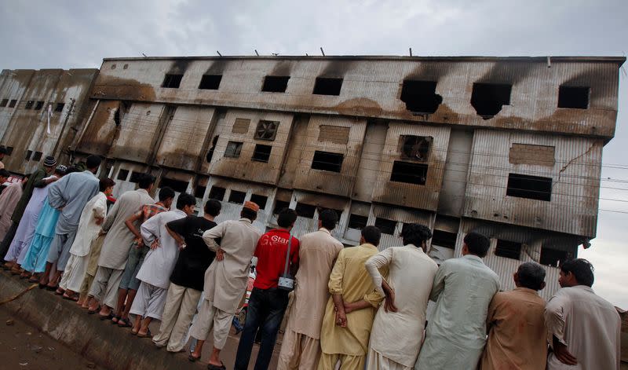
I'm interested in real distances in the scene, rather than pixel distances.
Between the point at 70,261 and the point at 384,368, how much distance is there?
4.74 metres

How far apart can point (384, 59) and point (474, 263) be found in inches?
674

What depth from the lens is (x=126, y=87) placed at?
24.2 meters

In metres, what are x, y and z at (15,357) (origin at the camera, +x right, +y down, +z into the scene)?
(-3.54, 2.04, 3.72)

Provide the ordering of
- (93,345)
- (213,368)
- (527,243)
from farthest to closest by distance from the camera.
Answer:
(527,243)
(93,345)
(213,368)

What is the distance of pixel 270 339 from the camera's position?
3.43 meters

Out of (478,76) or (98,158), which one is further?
(478,76)

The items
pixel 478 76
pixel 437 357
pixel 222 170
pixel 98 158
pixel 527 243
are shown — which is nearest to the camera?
pixel 437 357

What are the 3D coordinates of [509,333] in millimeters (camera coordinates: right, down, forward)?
(1655, 1253, 2654)

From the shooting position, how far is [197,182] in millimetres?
20031

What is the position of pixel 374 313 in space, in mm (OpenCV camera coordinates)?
(628, 1338, 3285)

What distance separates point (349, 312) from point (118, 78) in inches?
1121

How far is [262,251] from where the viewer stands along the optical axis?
3668mm

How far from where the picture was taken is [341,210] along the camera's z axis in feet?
53.4

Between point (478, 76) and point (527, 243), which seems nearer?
point (527, 243)

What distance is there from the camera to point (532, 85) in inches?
587

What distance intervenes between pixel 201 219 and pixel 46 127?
29819mm

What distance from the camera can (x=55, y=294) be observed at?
4715mm

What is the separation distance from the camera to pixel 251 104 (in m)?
20.1

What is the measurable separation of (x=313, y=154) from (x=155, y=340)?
1455 cm

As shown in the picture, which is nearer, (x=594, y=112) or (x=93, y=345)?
(x=93, y=345)

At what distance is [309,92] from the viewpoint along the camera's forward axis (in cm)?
1905

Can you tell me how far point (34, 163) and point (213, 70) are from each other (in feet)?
53.8
